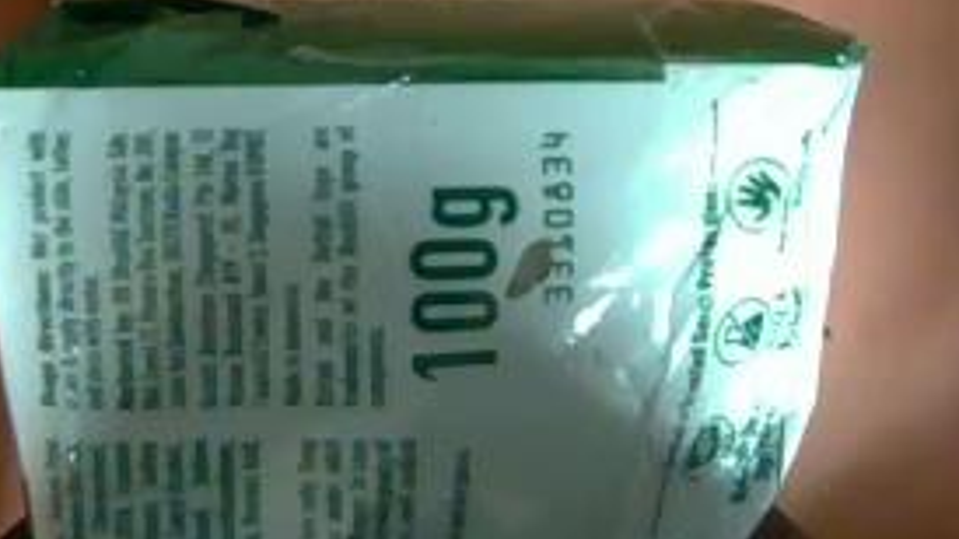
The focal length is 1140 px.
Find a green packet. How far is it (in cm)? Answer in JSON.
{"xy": [414, 236], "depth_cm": 6.4}
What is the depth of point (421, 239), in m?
0.064
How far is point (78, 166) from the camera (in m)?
0.062
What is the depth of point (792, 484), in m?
0.183
